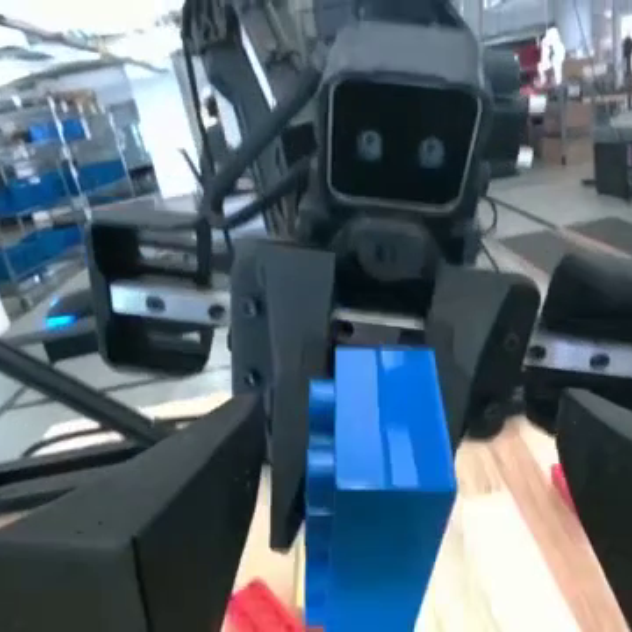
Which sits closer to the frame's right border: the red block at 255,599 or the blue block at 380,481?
the blue block
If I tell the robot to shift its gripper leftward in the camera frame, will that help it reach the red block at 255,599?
yes
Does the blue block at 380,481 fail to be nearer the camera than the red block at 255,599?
no
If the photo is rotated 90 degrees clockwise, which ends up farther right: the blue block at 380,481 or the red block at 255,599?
the blue block
